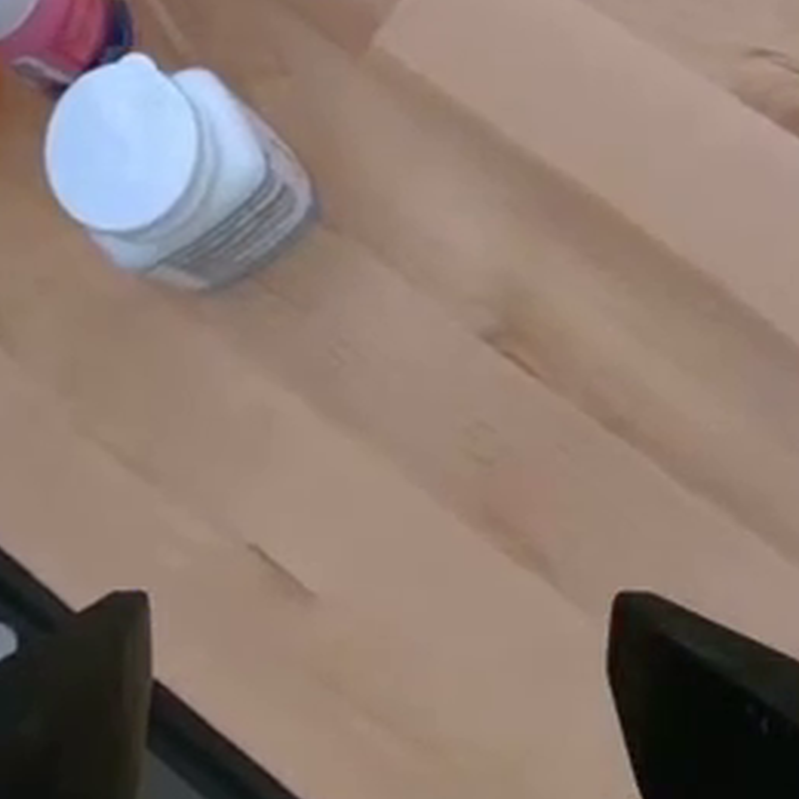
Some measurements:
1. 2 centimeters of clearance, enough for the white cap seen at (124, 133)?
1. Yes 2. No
2
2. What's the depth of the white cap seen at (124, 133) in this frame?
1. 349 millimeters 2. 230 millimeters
2
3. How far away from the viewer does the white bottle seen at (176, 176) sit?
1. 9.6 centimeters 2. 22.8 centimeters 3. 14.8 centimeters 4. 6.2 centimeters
2
